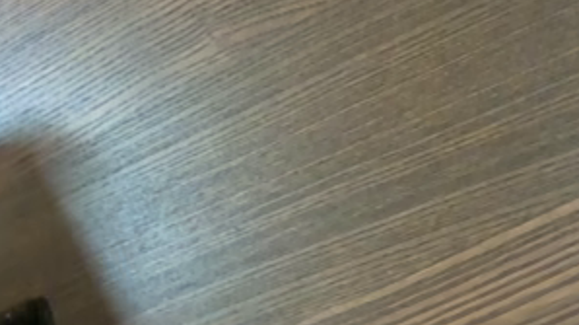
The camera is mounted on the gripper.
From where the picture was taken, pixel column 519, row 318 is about 26.2 cm away.
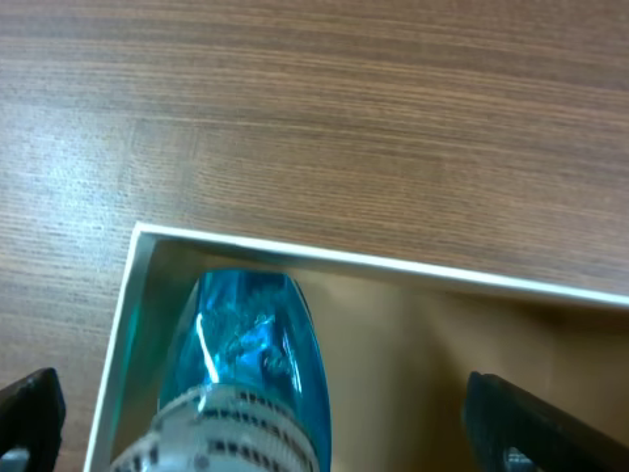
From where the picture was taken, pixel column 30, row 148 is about 22.6 cm away.
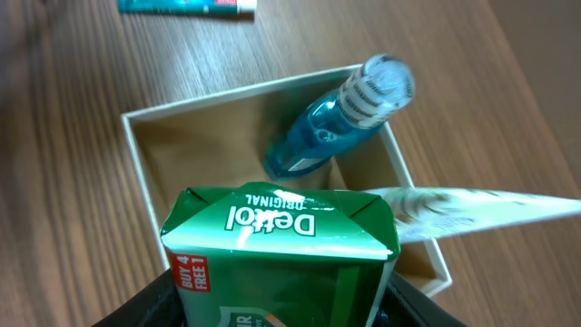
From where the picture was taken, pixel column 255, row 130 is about 30.4 cm away.
